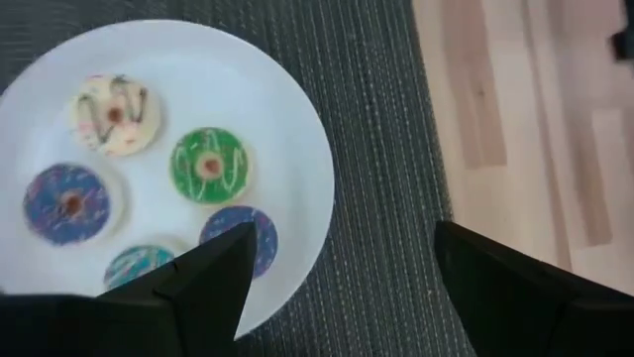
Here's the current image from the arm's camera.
How much approach distance remains between the fingertips and the green donut at x=211, y=166 (centimetres)? Answer in JSON. Answer: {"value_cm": 8.6}
the round white plate at x=287, y=129 or the cream donut at x=113, y=113 closer to fingers
Answer in JSON. Answer: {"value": "round white plate"}
How far should the hand move laterally to line up with the green donut at x=211, y=166 (centimetres)? Answer in JSON. Count right as positive. Answer: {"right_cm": -7.5}
